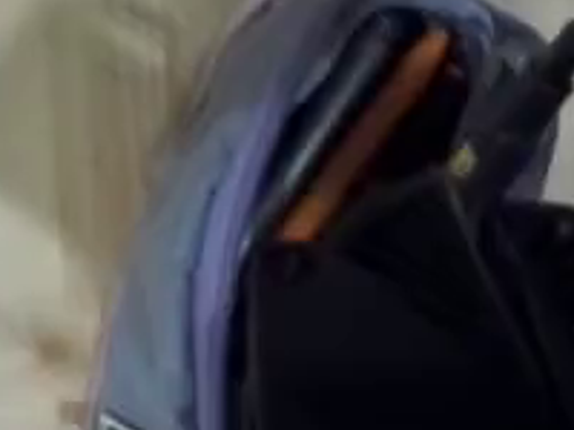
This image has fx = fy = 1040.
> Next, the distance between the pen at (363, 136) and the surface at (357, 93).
1.3 cm
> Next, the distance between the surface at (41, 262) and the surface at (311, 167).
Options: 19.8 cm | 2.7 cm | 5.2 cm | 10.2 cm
10.2 cm
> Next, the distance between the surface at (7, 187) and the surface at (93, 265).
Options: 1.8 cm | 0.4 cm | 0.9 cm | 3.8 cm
3.8 cm
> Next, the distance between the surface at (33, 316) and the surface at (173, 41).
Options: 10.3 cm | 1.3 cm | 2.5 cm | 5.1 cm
10.3 cm
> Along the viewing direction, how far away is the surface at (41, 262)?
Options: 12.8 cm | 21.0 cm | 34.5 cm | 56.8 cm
34.5 cm
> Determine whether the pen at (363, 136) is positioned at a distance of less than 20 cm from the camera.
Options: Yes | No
No
